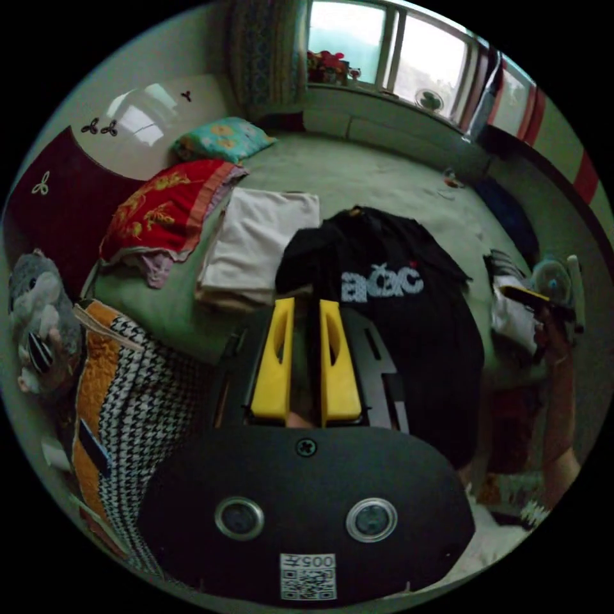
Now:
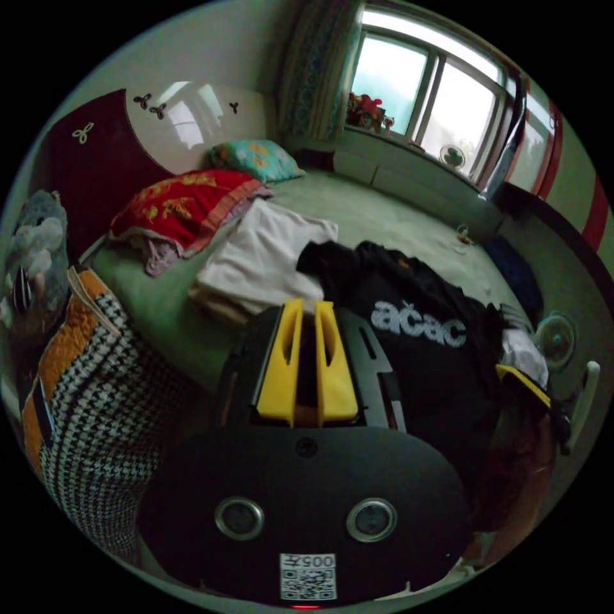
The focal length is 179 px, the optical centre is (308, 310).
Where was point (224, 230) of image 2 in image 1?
[210, 223]
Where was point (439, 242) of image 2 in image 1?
[426, 189]
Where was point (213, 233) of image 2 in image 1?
[200, 229]
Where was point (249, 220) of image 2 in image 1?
[232, 213]
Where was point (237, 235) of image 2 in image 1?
[224, 230]
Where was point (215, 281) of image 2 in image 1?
[215, 281]
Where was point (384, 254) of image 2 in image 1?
[367, 215]
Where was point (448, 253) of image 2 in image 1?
[436, 200]
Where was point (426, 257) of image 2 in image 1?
[413, 209]
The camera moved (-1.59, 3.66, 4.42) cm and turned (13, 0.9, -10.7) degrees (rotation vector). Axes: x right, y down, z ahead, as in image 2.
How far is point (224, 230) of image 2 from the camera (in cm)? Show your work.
Match in image 1: (210, 223)
Lens distortion: too large to triangulate
Depth by eye ≈ 54.6 cm
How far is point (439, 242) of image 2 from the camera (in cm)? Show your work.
Match in image 1: (426, 189)
Lens distortion: too large to triangulate
Depth by eye ≈ 91.3 cm
